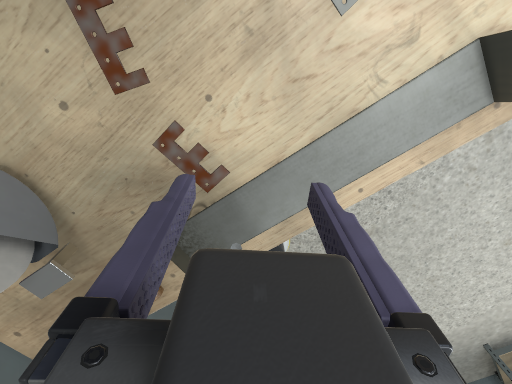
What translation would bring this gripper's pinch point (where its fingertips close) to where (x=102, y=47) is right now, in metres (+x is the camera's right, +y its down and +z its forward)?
(-0.173, -0.164, 0.128)

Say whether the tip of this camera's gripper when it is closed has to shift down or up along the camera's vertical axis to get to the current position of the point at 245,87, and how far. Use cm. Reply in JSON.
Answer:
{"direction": "up", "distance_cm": 12.8}

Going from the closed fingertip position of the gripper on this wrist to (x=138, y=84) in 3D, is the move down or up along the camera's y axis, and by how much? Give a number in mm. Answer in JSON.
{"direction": "up", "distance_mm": 129}

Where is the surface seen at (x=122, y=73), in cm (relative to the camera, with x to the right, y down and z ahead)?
(-15.8, -14.1, 30.9)

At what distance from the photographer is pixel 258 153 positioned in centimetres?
36.0

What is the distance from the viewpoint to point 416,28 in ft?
0.980

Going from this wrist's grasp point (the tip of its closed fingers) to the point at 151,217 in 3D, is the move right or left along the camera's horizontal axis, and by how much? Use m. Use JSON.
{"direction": "left", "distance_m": 0.044}

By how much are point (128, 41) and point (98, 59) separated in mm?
42

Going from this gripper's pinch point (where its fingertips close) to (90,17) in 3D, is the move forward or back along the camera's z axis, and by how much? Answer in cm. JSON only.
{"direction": "forward", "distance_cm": 11.5}

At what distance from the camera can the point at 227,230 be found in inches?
16.24

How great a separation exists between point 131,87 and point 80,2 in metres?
0.092

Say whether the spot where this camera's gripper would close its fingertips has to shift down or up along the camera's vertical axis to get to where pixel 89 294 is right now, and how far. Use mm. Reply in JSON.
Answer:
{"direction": "down", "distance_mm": 31}

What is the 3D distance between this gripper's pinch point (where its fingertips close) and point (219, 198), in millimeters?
227

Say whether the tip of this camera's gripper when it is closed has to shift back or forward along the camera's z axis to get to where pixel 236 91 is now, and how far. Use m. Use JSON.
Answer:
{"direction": "forward", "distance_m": 0.155}

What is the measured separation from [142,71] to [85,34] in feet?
0.221

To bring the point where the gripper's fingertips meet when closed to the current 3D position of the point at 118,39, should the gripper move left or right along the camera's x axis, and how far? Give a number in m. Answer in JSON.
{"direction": "left", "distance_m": 0.153}

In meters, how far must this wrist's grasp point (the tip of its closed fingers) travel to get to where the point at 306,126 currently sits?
0.208

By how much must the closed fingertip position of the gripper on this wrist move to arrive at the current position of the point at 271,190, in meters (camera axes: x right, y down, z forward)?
(0.025, -0.001, 0.215)

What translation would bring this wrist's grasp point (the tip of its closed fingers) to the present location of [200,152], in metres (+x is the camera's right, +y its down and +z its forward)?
(-0.074, -0.053, 0.186)

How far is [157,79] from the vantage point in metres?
0.315
